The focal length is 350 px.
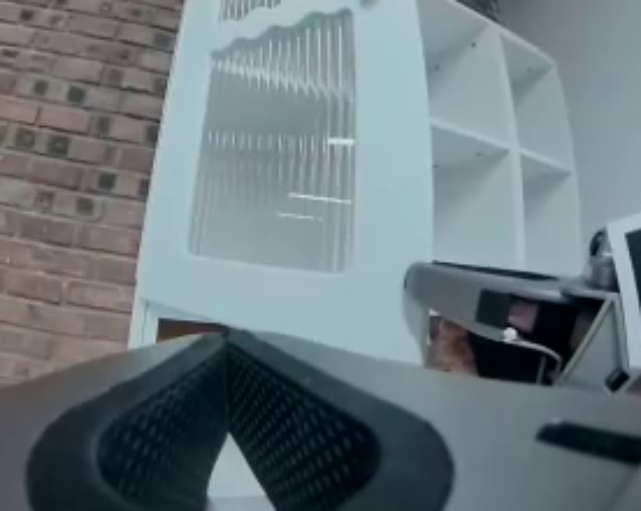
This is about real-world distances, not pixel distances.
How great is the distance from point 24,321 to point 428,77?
114.6cm

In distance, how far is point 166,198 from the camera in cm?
37.9

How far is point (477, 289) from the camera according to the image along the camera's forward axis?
0.692 feet

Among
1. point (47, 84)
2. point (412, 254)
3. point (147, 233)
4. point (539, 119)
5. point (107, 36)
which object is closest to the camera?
point (412, 254)

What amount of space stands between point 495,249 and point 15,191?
38.64 inches

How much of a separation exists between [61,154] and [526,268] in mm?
1160

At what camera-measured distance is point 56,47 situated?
0.51 m

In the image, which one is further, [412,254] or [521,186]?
[521,186]

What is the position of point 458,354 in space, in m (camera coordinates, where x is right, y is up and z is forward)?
(0.098, -0.072, 0.263)

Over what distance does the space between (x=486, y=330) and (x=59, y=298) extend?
2.250 feet

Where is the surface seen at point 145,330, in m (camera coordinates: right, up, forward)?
(-0.198, -0.098, 0.388)

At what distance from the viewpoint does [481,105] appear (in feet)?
2.51

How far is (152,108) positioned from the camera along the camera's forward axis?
0.63m

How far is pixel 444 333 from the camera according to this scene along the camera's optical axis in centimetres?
26.4

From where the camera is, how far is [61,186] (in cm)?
55.0

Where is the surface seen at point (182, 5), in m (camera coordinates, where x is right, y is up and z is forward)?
(-0.304, 0.585, 0.640)

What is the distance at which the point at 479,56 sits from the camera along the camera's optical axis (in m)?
0.75

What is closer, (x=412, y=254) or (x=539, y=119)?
(x=412, y=254)

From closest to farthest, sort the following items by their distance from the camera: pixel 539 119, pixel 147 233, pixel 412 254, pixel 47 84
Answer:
pixel 412 254
pixel 147 233
pixel 47 84
pixel 539 119

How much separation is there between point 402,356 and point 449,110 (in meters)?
0.77

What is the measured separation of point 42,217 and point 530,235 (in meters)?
1.17

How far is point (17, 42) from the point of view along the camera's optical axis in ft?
1.51
